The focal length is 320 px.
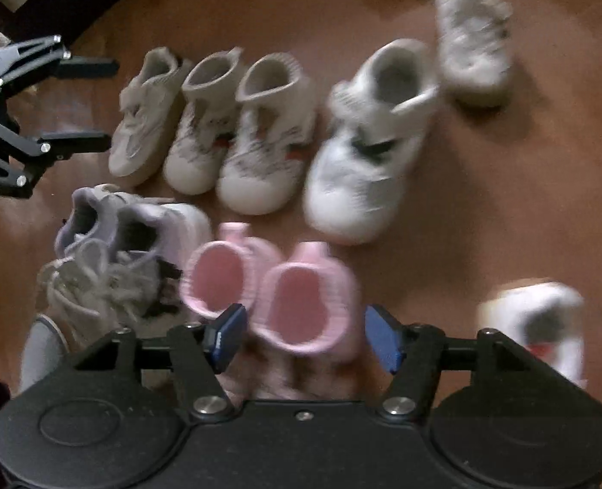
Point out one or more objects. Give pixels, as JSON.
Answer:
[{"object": "white strap shoe", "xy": [145, 114]}]

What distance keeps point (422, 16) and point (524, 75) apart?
12.0 centimetres

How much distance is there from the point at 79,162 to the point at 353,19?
0.394 m

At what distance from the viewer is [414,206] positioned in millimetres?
226

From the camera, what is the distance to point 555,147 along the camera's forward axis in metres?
0.195

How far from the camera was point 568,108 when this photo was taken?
18.8 centimetres

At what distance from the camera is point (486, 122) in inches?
8.49

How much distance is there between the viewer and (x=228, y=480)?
38 millimetres

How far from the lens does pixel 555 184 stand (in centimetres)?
19.3

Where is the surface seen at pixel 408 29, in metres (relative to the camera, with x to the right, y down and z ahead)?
(0.103, -0.208, 0.246)

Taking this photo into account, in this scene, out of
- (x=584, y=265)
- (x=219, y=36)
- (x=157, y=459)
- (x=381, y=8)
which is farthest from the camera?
(x=219, y=36)

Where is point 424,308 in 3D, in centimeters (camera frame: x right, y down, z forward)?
(8.7, 4.6, 21.3)

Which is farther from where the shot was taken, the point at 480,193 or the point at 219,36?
the point at 219,36

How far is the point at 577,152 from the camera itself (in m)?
0.187

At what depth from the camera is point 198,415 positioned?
0.053 m

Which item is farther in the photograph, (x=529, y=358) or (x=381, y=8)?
(x=381, y=8)

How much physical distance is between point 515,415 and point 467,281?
0.182 meters

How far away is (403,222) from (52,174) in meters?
0.497
